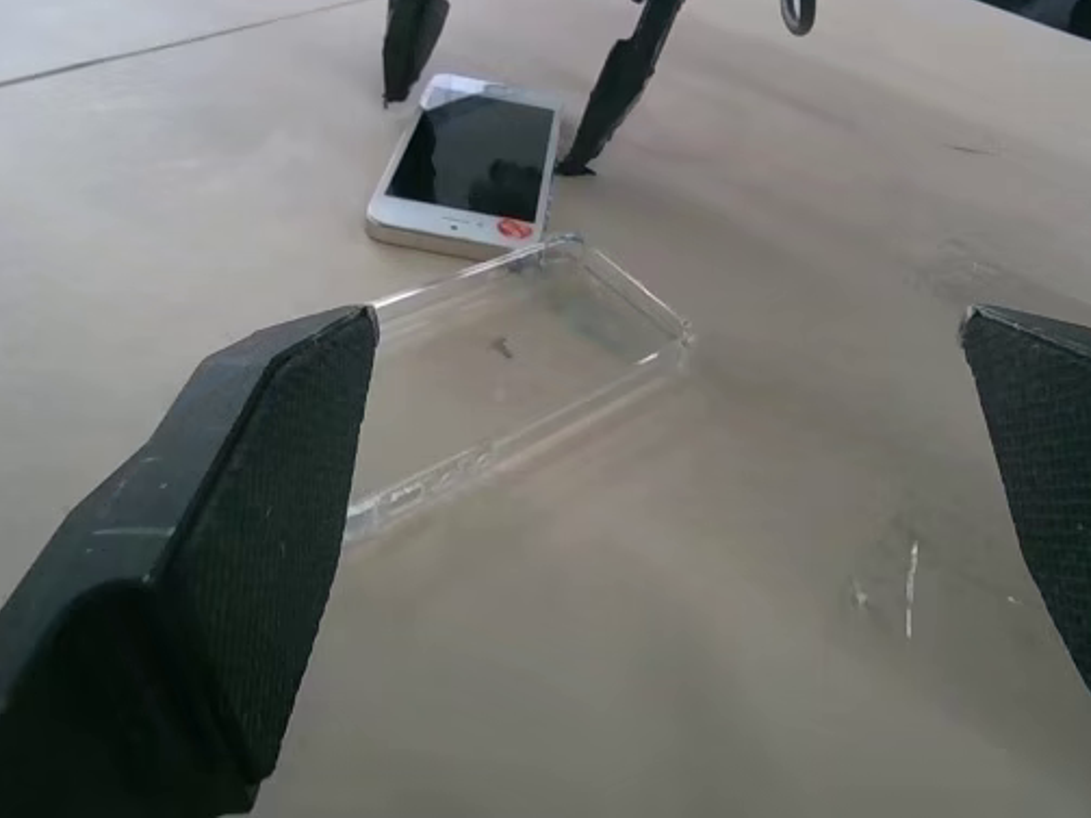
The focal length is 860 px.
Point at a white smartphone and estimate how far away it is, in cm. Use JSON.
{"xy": [467, 179], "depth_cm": 27.4}
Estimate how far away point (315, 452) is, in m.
0.080
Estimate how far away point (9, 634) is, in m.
0.053
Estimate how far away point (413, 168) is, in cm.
27.0
